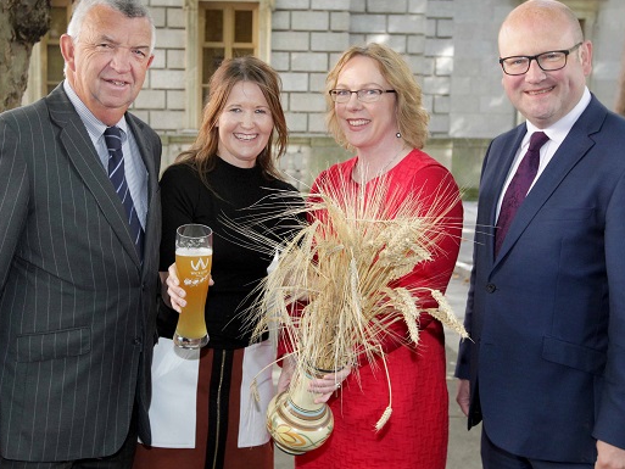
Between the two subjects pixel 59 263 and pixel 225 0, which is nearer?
pixel 59 263

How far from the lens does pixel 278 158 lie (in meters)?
3.21

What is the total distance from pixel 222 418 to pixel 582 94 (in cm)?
173

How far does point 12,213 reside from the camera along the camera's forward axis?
2.24m

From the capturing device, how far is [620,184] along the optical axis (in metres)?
2.30

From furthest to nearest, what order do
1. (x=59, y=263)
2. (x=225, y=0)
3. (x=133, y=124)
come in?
1. (x=225, y=0)
2. (x=133, y=124)
3. (x=59, y=263)

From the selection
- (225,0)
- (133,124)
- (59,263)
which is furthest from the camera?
(225,0)

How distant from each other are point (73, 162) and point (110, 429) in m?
0.90

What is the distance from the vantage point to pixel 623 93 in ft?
34.0

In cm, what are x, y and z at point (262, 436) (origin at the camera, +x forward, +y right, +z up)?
(295, -19, -78)

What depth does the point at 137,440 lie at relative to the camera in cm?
286

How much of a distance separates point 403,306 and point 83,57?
4.35 feet

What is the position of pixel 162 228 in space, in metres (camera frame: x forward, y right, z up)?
(2.81, -0.55, 0.02)

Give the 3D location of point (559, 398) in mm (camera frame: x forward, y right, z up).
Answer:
(2488, 800, -532)

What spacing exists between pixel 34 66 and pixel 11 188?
50.2 ft

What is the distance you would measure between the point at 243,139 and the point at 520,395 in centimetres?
137

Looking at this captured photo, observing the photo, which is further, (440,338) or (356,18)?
(356,18)

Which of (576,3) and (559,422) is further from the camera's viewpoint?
(576,3)

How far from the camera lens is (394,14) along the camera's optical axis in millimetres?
16069

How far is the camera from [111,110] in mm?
2560

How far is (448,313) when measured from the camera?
2095 millimetres

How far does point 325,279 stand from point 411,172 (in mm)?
709

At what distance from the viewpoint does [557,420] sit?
2.50 metres
